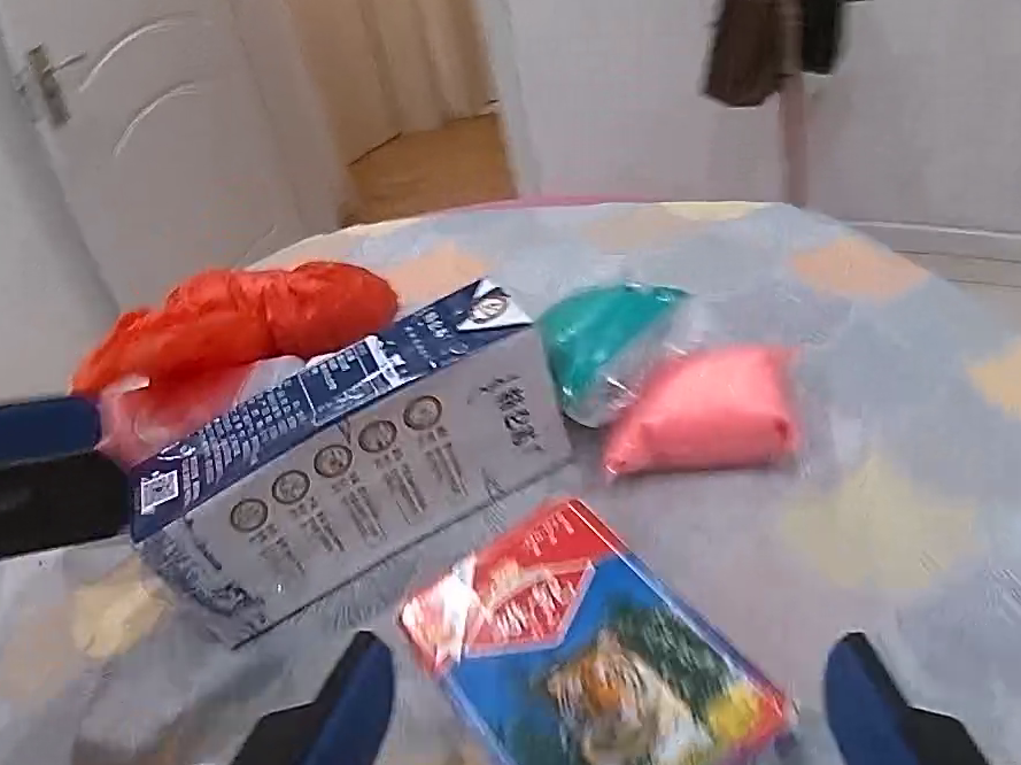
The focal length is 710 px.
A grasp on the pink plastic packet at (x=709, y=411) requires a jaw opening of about 5.0 centimetres.
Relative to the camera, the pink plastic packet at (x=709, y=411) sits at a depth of 20.4 centimetres.
